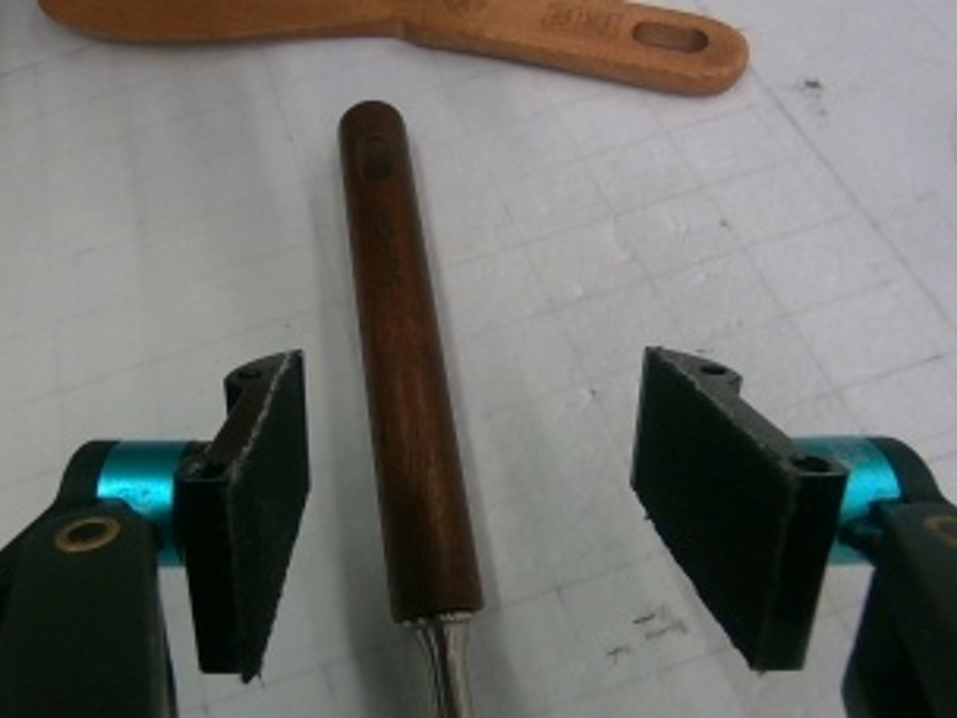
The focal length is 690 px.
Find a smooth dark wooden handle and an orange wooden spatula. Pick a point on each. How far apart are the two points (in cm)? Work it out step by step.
Smooth dark wooden handle: pixel (420, 473), depth ≈ 13.2 cm
Orange wooden spatula: pixel (628, 42), depth ≈ 18.1 cm
Gap across the image ≈ 12.2 cm
Depth gap = 18.1 - 13.2 = 4.9 cm
Total distance = sqrt(gap across the image^2 + depth gap^2) = sqrt(12.2^2 + 4.9^2) = 13.1 cm
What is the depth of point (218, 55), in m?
0.211
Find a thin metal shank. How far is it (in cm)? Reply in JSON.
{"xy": [442, 631], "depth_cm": 12.7}
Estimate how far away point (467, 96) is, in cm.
19.2
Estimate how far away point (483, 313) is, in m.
0.161
